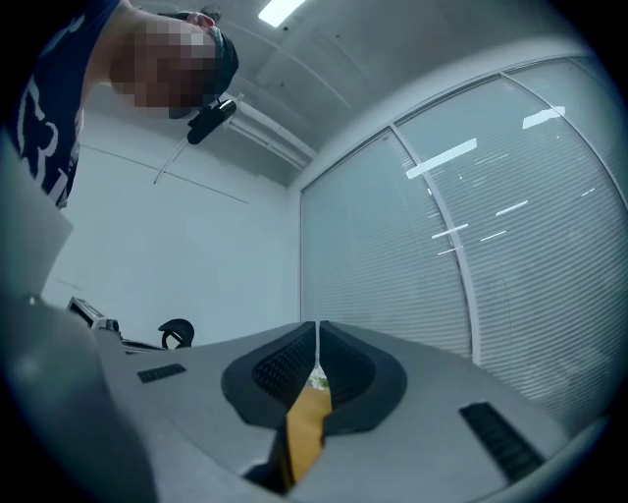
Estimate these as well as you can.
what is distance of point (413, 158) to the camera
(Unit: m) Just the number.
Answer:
0.725
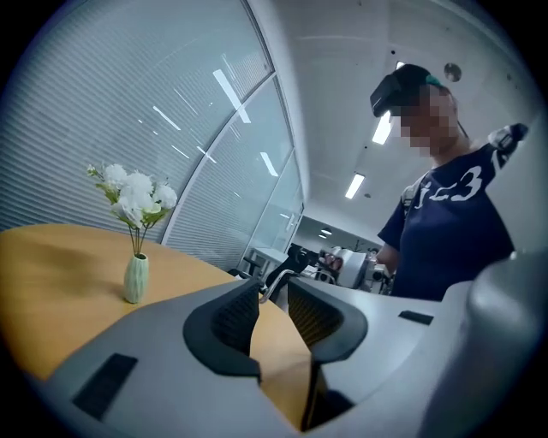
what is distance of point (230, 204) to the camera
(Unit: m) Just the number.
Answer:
1.103
